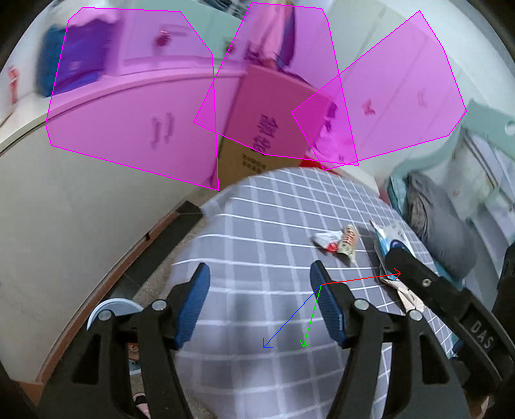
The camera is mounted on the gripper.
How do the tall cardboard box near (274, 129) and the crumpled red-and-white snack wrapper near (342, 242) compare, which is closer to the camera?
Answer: The crumpled red-and-white snack wrapper is nearer.
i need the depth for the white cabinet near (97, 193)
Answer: It's roughly 44.5 cm from the lens.
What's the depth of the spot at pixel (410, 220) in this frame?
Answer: 102.4 cm or so.
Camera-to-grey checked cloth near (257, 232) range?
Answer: About 24.7 cm.
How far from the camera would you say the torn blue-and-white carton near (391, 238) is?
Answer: Its depth is about 30.4 cm.
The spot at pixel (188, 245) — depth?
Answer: Around 21.3 cm.
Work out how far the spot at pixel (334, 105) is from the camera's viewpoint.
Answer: Estimated at 123.9 cm.
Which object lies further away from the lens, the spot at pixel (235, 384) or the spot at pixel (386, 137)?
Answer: the spot at pixel (386, 137)
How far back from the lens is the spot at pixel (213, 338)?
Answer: It's roughly 14.7 cm from the lens.
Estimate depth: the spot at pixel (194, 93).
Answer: 62.2 cm from the camera.
